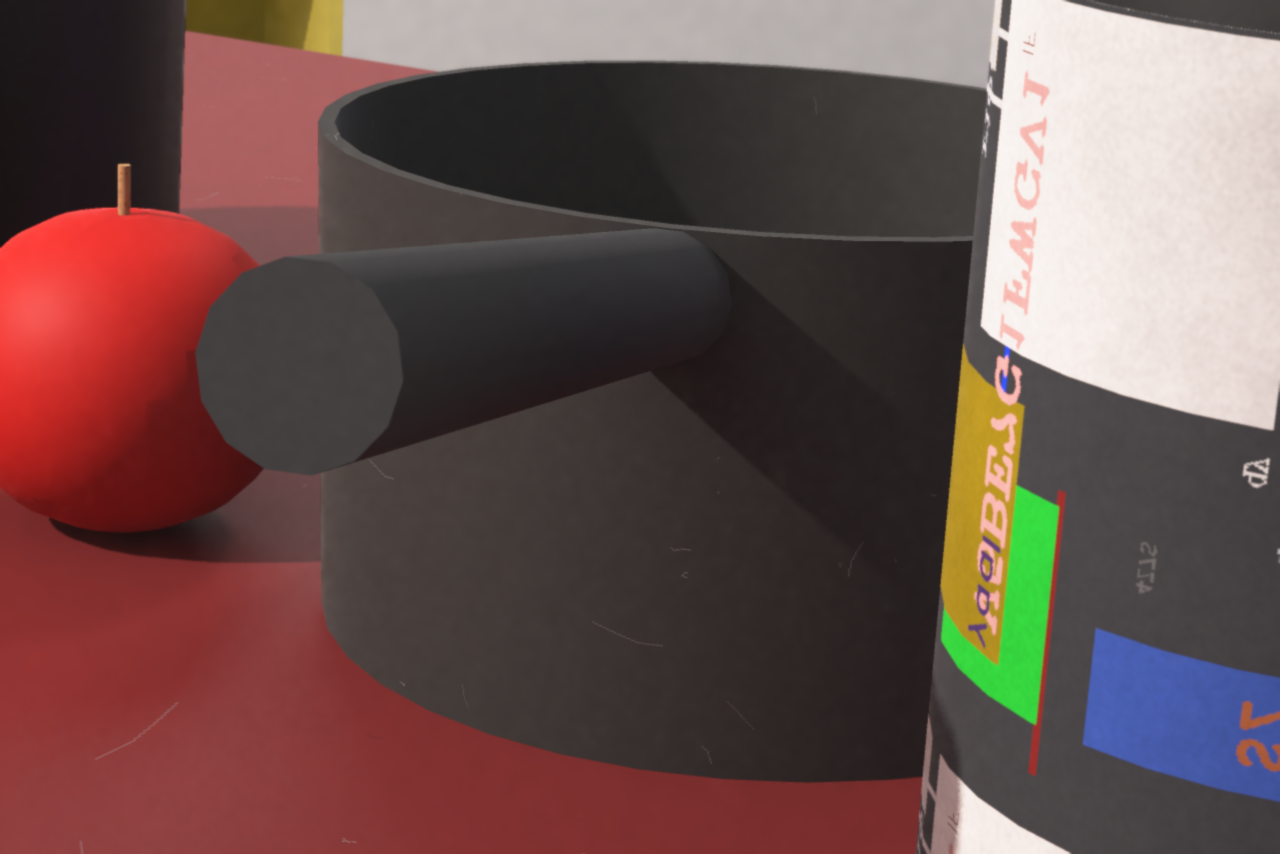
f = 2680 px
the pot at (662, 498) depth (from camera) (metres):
0.44
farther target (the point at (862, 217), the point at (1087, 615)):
point at (862, 217)
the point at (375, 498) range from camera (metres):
0.48
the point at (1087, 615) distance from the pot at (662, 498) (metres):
0.17
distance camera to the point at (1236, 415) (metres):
0.26
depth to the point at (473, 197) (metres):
0.44
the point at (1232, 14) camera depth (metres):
0.25
